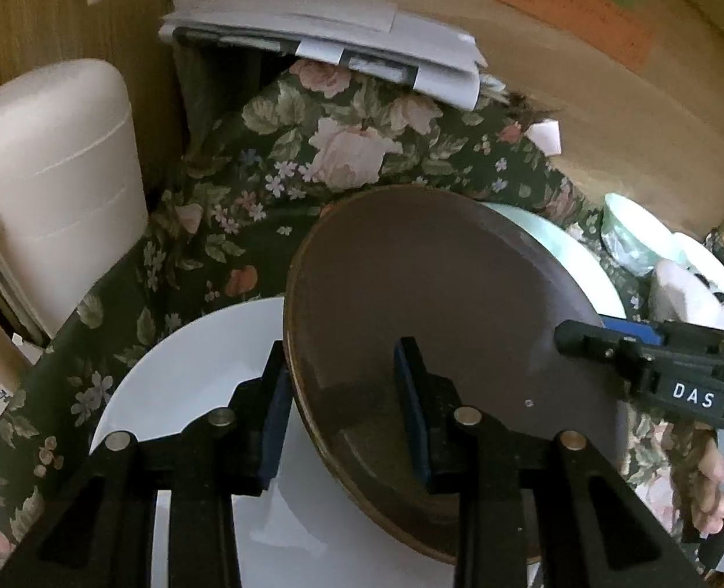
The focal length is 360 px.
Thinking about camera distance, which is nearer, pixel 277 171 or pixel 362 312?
pixel 362 312

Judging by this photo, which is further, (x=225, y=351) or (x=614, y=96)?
(x=614, y=96)

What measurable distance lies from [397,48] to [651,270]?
0.35 meters

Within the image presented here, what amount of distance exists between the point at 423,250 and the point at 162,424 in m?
0.15

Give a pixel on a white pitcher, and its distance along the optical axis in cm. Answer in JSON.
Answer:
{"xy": [53, 187], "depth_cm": 8.2}

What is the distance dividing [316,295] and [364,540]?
10.7 cm

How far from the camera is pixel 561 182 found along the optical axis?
0.973 feet

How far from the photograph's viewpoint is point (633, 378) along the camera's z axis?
0.13m

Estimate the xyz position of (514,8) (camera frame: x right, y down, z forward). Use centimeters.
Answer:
(15.7, -27.4, 24.3)

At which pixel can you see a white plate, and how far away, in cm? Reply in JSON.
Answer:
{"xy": [186, 382], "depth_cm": 14.3}

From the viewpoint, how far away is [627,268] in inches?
12.82

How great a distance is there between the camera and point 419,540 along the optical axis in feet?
0.28

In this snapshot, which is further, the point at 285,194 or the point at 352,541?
the point at 285,194

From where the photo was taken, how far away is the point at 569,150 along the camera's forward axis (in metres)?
0.35

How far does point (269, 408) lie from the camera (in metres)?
0.09

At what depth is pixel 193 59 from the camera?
0.22 meters

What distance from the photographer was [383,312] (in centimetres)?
15.7

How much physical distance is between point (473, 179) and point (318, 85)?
0.14 meters

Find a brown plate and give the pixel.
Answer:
(435, 313)

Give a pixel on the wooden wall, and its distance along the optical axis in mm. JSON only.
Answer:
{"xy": [607, 105], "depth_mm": 297}

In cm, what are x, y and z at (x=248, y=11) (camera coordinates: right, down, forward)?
(-7.4, -18.3, 17.1)
